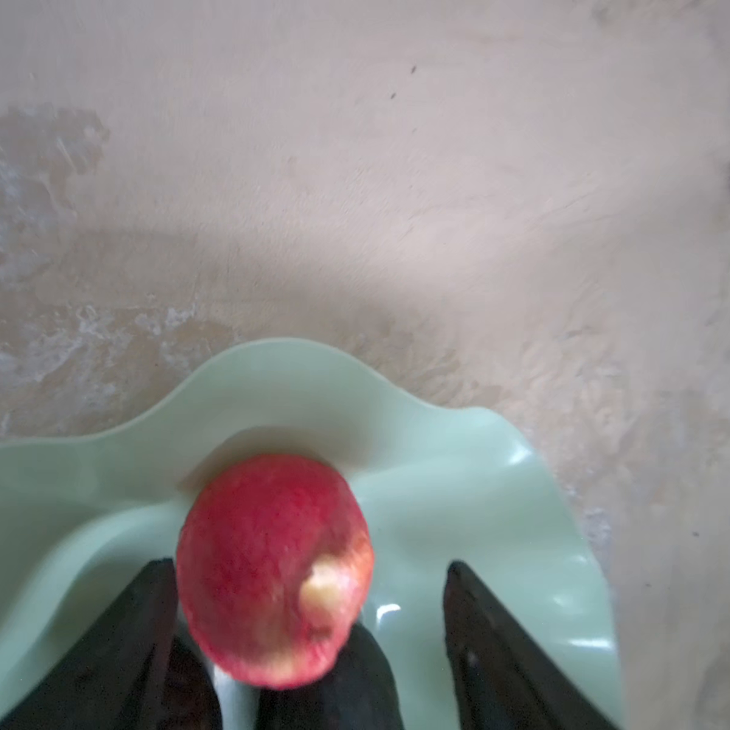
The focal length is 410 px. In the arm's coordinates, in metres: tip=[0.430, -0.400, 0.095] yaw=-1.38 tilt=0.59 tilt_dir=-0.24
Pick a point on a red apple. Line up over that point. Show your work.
Red apple: at (274, 556)
Spot straight below the gripper: (294, 574)
Offset right in the picture ≈ -0.004 m
Offset up in the picture ≈ 0.004 m
Picture right, in the arm's axes = (cos(yaw), sin(yaw)) = (cos(-1.38), sin(-1.38)) = (0.190, -0.982)
Picture up, in the arm's axes = (-sin(yaw), cos(yaw)) = (0.982, 0.190)
Move = offset right × picture right + offset up × picture up = -0.004 × (0.190, -0.982) + 0.004 × (0.982, 0.190) = (0.003, 0.005) m
New position = tip + move = (0.430, -0.400) + (0.003, 0.005) = (0.433, -0.395) m
Distance to move = √(0.003² + 0.005²) = 0.006 m
Lined up already (within 0.02 m)? 0.006 < 0.02, so yes
